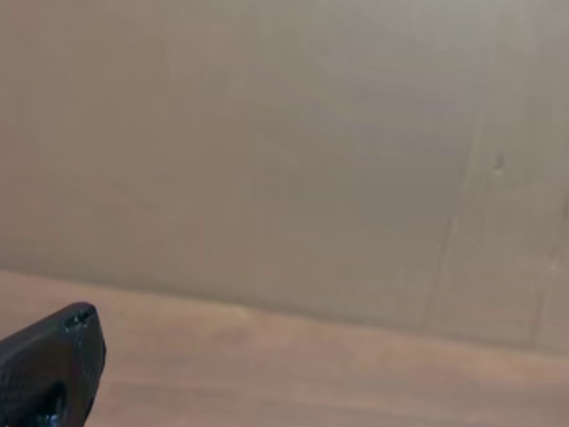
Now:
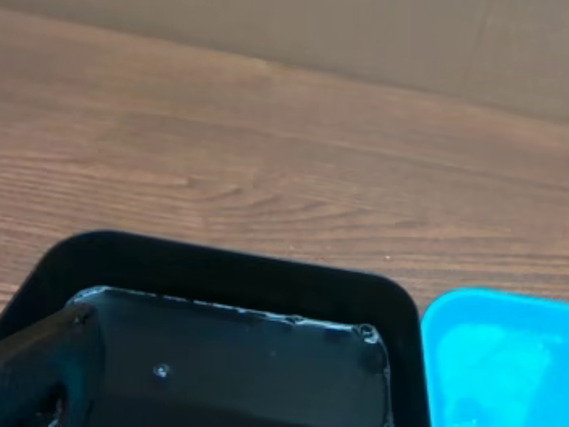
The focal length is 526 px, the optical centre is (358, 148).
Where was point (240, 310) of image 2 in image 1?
out of view
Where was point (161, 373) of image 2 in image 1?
out of view
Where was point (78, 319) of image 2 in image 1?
on the gripper
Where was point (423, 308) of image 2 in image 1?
out of view
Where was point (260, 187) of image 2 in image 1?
out of view
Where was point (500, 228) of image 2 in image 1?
out of view
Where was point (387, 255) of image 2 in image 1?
out of view
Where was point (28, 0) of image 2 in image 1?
[29, 261]
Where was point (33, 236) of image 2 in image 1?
out of view
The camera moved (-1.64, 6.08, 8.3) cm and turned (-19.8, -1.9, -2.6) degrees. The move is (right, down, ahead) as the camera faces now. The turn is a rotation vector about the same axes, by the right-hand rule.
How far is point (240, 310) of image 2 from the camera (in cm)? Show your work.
In image 1: out of view, so can't triangulate
Depth by eye ~ 28.5 cm
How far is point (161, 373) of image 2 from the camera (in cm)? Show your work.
In image 1: out of view, so can't triangulate
Depth by eye ~ 24.8 cm
